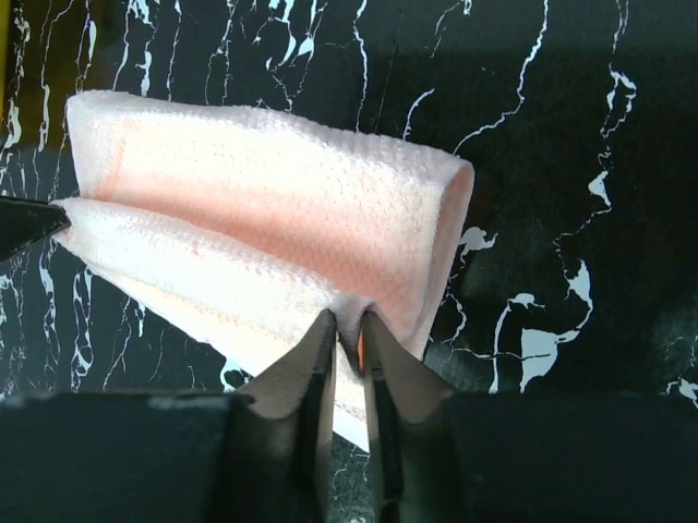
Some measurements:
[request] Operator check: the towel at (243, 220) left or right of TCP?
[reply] Left.
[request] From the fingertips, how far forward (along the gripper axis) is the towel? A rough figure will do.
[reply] 7 centimetres.
